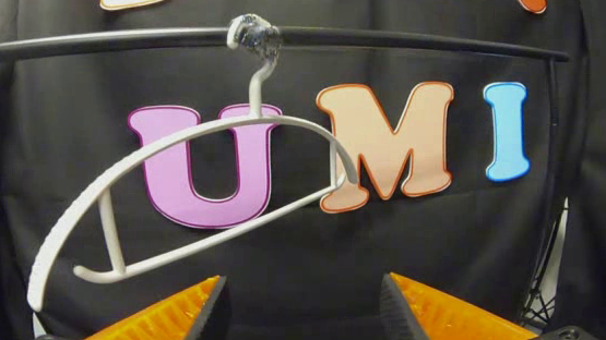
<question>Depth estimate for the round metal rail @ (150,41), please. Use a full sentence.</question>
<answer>The range from the camera to the round metal rail @ (150,41) is 22.3 centimeters.</answer>
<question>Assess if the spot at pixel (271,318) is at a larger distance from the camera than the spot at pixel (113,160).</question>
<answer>Yep</answer>
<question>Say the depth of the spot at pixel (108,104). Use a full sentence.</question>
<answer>The camera sees the spot at pixel (108,104) at a depth of 61.1 centimeters.</answer>
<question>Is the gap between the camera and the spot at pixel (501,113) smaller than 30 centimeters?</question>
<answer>Nope</answer>
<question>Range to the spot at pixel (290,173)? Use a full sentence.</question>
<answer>The camera's distance to the spot at pixel (290,173) comes out to 69.6 centimeters.</answer>
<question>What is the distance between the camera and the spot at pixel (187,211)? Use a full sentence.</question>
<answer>The image puts the spot at pixel (187,211) at a depth of 66.4 centimeters.</answer>
